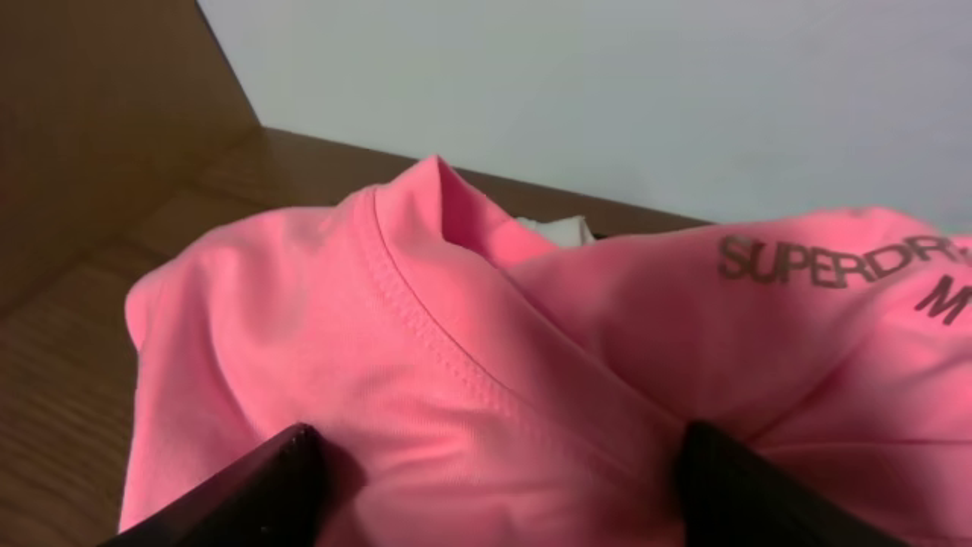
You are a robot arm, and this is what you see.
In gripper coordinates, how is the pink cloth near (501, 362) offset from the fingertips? Right 3 millimeters / up 18 millimeters / forward 4 millimeters.
